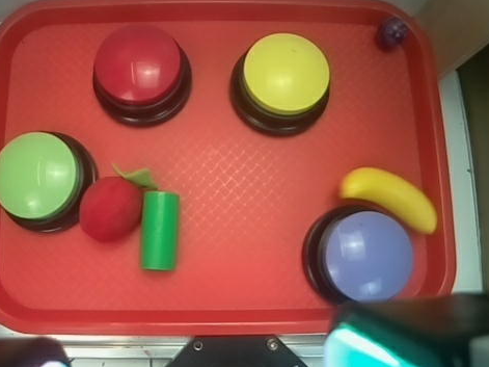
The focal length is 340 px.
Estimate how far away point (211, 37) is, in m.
0.31
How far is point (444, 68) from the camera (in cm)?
29.4
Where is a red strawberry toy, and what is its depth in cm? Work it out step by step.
Pixel: (109, 208)
Edges: (111, 176), (111, 241)
Apparent size = 241 - 176 = 65 px
True size ≈ 5.0 cm
Distance = focal length * true size / apparent size = 340 * 5.0 / 65 = 26.2 cm
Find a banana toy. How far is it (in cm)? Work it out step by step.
Pixel: (390, 194)
Edges: (344, 176), (438, 216)
Apparent size = sqrt((438 - 344)^2 + (216 - 176)^2) = 102 px
True size ≈ 8.9 cm
Distance = focal length * true size / apparent size = 340 * 8.9 / 102 = 29.7 cm
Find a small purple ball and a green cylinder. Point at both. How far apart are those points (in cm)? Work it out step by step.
Small purple ball: at (395, 30), depth ≈ 29.5 cm
Green cylinder: at (159, 230), depth ≈ 26.6 cm
Offset in the image plane ≈ 27.7 cm
Depth offset = 29.5 - 26.6 = 2.9 cm
Distance = sqrt(offset in the image plane^2 + depth offset^2) = sqrt(27.7^2 + 2.9^2) = 27.9 cm
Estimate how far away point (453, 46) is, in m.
0.28
